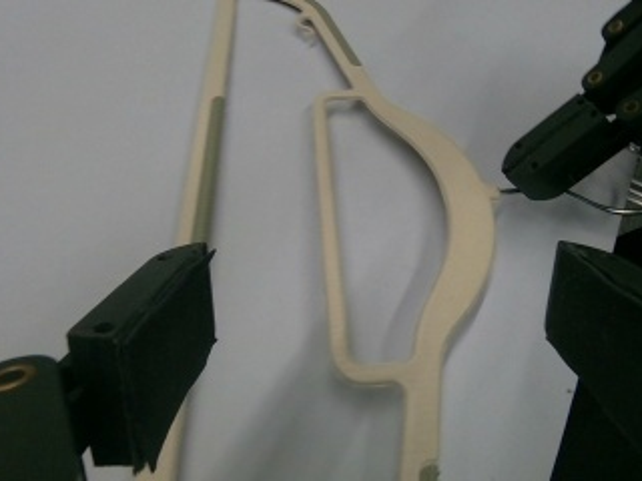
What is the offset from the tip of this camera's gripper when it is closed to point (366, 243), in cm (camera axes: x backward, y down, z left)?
(-7.1, -0.6, -0.6)

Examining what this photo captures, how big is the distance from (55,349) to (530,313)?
0.17 meters

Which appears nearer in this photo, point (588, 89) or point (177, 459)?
point (177, 459)

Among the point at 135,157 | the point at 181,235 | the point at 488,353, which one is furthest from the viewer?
the point at 135,157

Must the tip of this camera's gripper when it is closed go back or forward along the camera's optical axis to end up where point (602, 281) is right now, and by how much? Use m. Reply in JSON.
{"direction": "back", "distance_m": 0.036}

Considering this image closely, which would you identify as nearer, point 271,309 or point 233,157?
point 271,309

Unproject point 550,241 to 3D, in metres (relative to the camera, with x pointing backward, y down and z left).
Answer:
(-0.188, 0.000, -0.102)

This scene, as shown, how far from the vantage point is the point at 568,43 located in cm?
29.3

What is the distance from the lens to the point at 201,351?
3.72 inches

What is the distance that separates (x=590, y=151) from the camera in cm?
16.6

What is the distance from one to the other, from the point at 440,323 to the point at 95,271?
0.435 feet

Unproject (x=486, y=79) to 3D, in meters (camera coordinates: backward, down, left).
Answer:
(-0.262, -0.099, -0.101)

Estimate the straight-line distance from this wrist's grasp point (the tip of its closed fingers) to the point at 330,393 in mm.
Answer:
55

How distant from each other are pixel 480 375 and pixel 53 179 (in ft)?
0.65

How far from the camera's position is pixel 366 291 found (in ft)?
0.56

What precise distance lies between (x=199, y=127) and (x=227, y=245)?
7.7 cm

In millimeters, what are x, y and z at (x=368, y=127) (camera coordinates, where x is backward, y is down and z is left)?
(-229, -60, -25)

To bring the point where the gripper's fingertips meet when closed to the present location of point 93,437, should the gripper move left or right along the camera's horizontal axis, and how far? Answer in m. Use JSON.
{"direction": "left", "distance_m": 0.048}

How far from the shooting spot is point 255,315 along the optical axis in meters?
0.16

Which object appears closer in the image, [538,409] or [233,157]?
[538,409]

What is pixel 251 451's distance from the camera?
5.26 inches

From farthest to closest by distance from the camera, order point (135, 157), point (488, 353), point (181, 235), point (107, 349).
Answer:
point (135, 157)
point (181, 235)
point (488, 353)
point (107, 349)

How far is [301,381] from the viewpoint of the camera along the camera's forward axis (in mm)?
147

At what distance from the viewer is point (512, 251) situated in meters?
0.18

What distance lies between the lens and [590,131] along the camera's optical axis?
0.16 m

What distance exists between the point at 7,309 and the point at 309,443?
4.65 inches

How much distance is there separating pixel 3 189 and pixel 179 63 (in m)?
0.12
